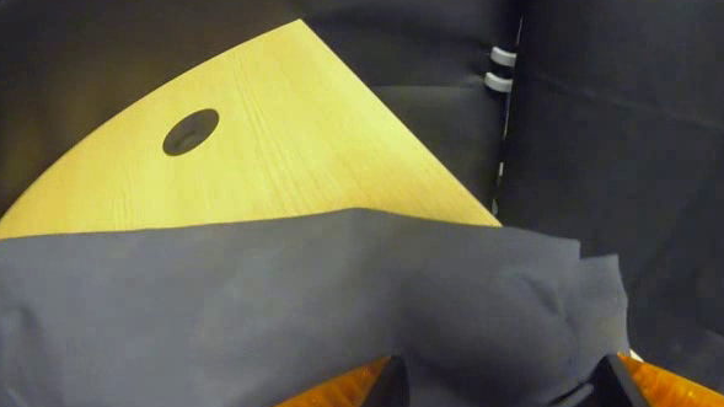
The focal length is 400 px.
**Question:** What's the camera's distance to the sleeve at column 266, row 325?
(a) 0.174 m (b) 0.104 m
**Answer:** a

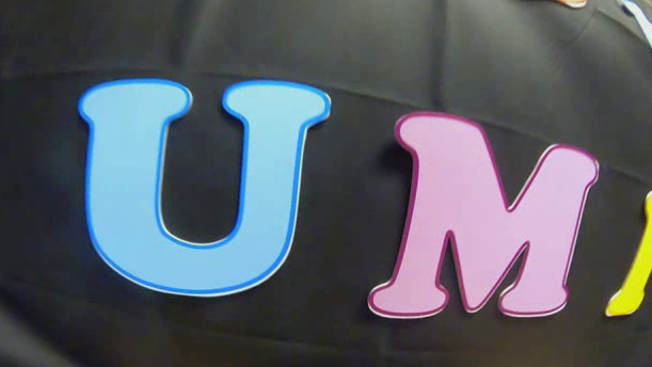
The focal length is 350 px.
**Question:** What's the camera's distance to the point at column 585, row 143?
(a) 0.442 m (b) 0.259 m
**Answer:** a

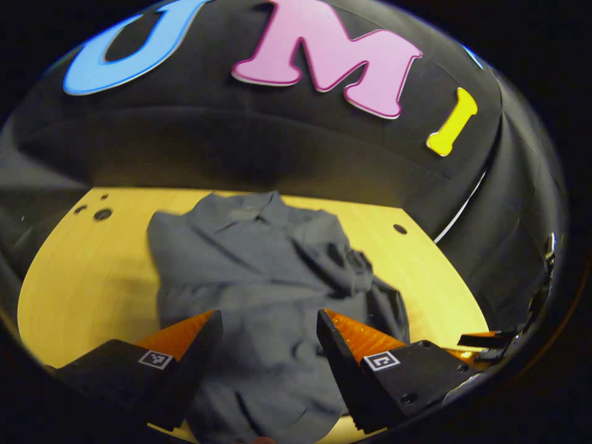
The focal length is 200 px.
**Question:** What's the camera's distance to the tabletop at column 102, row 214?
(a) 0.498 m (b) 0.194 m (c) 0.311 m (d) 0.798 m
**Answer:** c

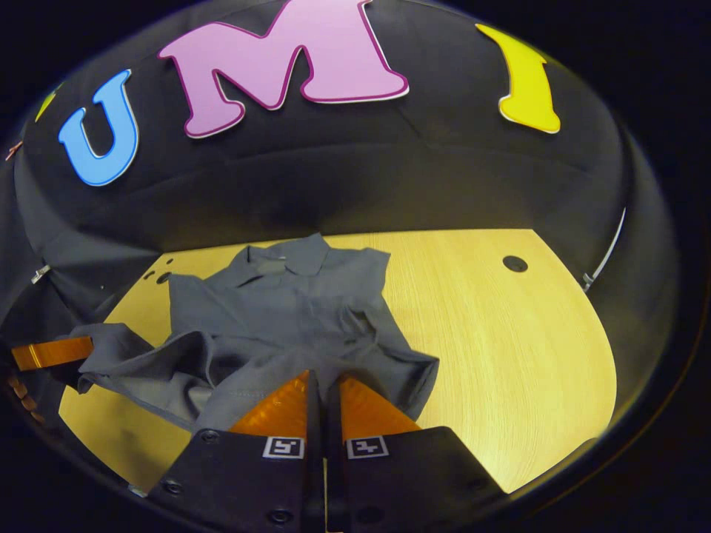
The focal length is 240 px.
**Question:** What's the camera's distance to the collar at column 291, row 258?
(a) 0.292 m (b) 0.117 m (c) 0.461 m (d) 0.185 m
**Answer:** c

